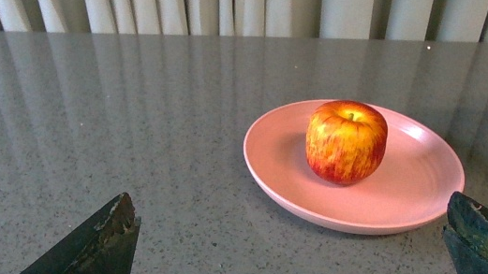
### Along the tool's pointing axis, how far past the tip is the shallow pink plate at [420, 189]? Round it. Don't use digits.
Eighteen centimetres.

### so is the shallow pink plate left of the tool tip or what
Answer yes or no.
No.

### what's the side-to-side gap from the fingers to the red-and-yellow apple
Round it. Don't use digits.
Right seven centimetres.

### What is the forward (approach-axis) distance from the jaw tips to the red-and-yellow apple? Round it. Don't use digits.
Seventeen centimetres.

